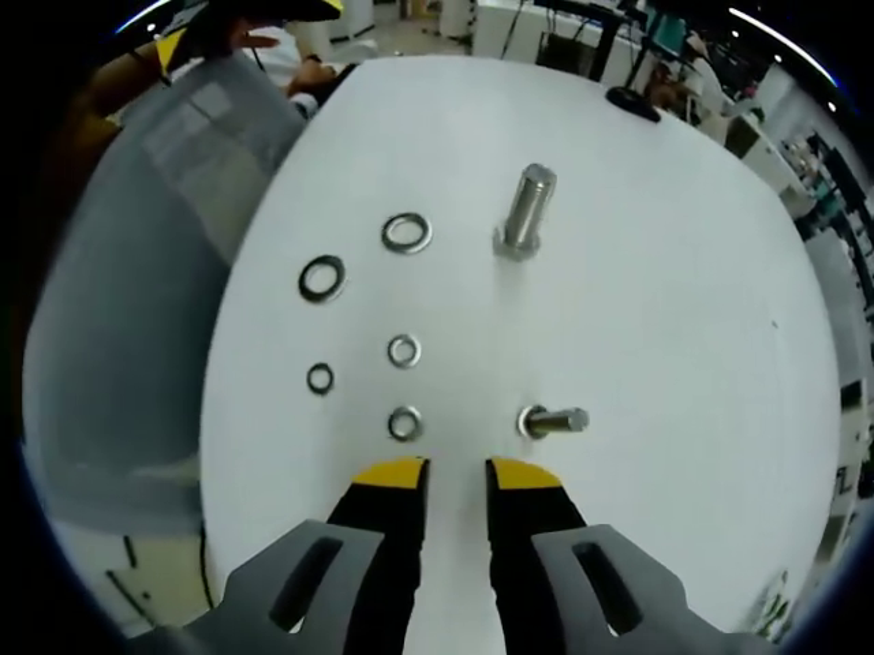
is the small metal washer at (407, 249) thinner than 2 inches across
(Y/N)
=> Y
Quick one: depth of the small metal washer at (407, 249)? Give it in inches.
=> 7.3
